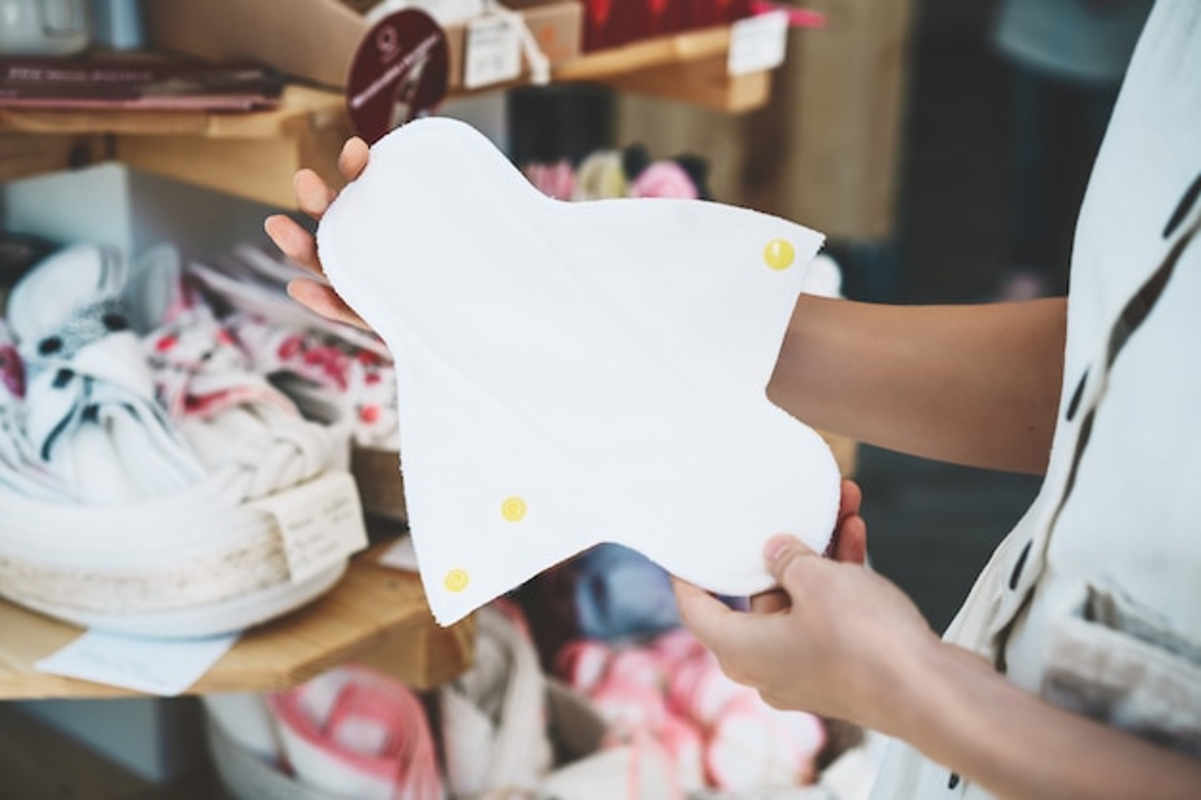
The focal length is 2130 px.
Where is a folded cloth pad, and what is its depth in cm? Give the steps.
Location: (578, 371)
Edges: (340, 194), (824, 547)
Size in pixels = sqrt((824 - 340)^2 + (547 - 194)^2) = 599 px
True size: about 27.7 cm
Depth = focal length * true size / size in pixels = 2130 * 27.7 / 599 = 98.5 cm
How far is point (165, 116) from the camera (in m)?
1.185
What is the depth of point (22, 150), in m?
1.270
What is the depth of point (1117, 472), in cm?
86.3
